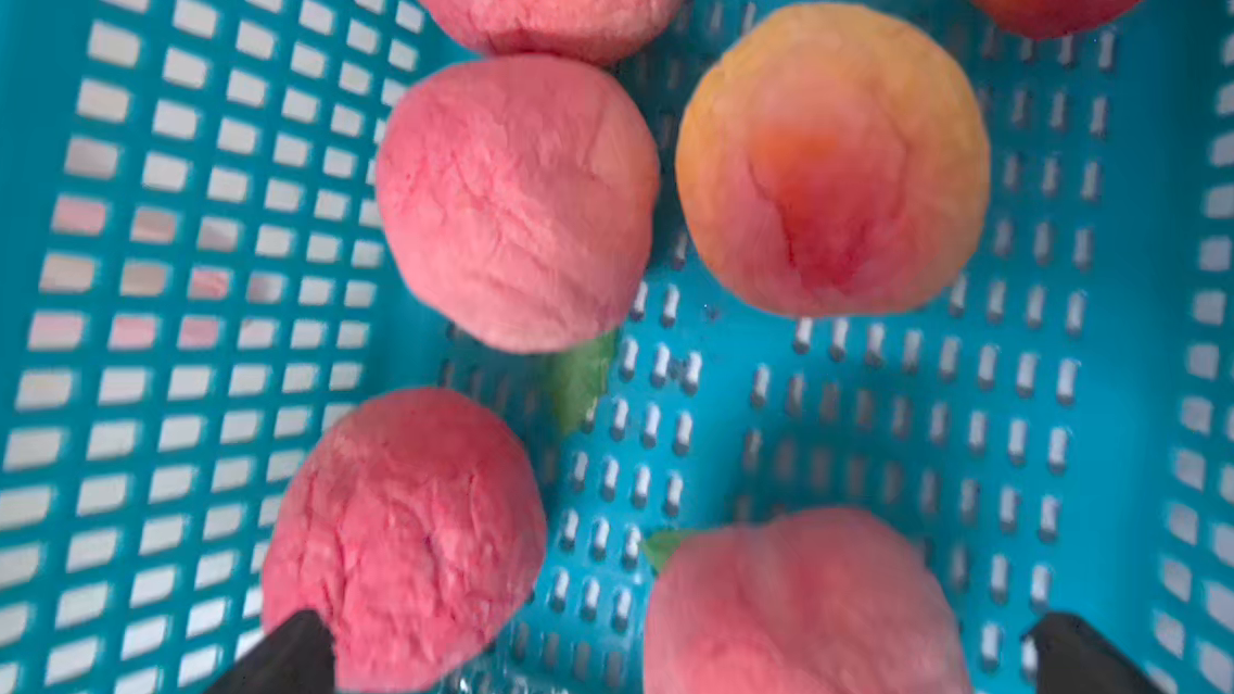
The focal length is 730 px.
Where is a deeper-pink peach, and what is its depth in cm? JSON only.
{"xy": [404, 541], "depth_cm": 15.6}
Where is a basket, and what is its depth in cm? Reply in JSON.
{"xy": [131, 154], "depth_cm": 14.9}
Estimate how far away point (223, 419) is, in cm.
17.3
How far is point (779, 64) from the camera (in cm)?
13.8
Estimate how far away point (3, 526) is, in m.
0.137
